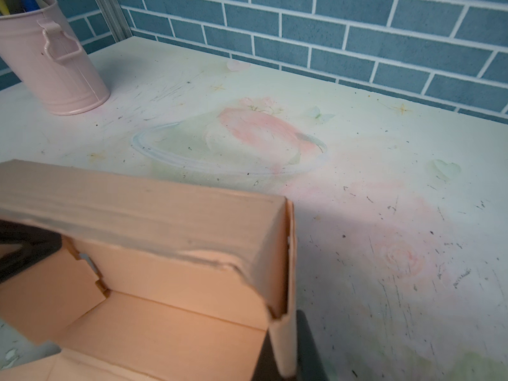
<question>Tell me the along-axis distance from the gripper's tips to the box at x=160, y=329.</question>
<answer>The box at x=160, y=329: 0.044 meters.</answer>
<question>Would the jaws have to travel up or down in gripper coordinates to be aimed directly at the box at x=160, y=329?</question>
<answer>It's down.</answer>
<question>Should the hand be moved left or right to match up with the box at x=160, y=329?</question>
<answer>left</answer>
